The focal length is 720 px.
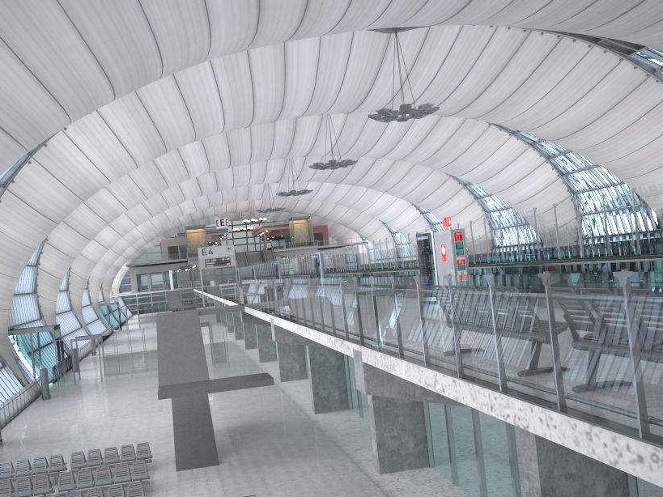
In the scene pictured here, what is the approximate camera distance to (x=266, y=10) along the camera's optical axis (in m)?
27.4

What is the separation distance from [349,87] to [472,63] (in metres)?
7.73

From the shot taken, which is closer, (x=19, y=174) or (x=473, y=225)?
(x=473, y=225)

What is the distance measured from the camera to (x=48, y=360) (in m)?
47.1

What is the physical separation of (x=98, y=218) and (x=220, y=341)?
18741mm

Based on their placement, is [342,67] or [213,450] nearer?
[213,450]

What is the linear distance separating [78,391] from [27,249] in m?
9.35

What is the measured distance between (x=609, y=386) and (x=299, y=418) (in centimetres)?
2616

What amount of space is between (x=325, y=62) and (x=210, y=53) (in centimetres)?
1393

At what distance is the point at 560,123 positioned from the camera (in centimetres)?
5084

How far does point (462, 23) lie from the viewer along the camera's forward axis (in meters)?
35.4

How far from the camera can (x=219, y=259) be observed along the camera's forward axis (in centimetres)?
3055

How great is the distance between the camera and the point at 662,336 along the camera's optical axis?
4263 millimetres

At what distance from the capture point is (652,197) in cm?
1377

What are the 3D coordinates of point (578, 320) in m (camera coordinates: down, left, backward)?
(0.51, -1.73, -5.12)

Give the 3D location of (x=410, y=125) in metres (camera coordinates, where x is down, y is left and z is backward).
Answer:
(-10.75, -6.86, -63.35)

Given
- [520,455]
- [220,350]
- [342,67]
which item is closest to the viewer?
[520,455]

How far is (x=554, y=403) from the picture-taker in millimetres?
5552

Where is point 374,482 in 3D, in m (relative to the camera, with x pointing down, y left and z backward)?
(6.76, -1.24, -20.80)

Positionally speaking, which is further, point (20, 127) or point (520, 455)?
point (20, 127)

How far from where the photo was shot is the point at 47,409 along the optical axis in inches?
1518

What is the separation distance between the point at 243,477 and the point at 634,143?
3992 cm

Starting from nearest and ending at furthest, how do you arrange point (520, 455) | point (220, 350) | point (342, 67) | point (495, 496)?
point (520, 455) → point (495, 496) → point (342, 67) → point (220, 350)
